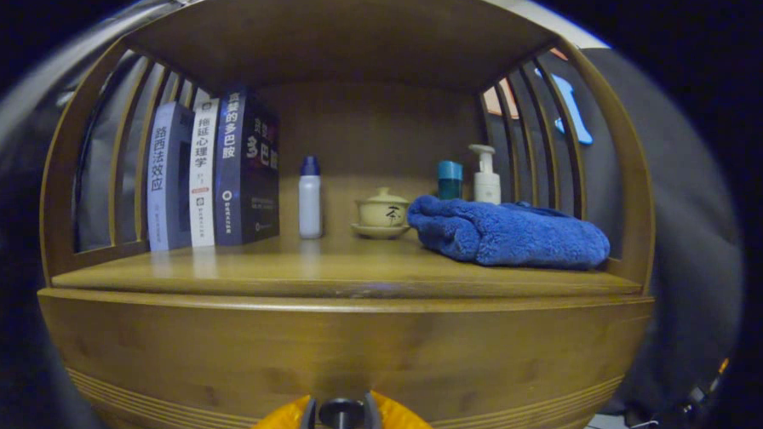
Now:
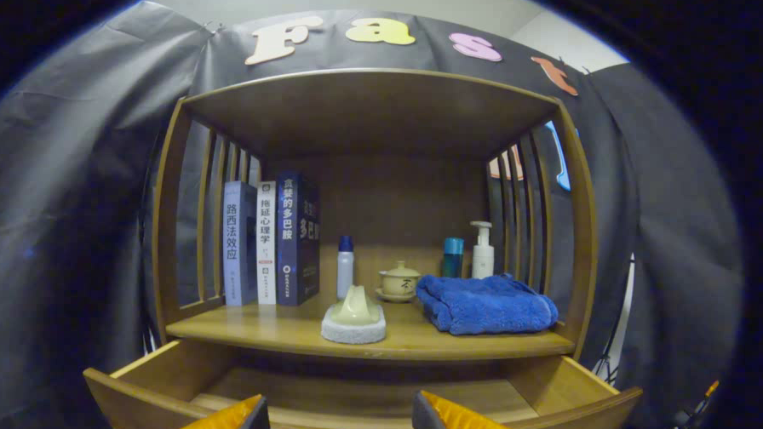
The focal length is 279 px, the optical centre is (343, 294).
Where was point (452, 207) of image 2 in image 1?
[442, 138]
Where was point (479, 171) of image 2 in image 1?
[472, 103]
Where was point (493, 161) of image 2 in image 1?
[488, 91]
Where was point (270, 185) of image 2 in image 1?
[212, 102]
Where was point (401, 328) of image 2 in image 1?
[397, 259]
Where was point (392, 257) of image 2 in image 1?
[372, 186]
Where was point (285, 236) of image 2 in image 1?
[226, 154]
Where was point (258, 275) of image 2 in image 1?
[191, 209]
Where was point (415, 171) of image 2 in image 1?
[395, 95]
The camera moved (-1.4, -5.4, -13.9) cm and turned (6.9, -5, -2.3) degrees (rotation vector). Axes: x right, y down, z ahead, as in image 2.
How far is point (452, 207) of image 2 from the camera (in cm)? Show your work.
Same point in image 1: (442, 138)
Lens distortion: too large to triangulate
Depth by eye ≈ 57.0 cm
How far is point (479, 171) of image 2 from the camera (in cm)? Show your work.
Same point in image 1: (472, 103)
Lens distortion: too large to triangulate
Depth by eye ≈ 54.0 cm
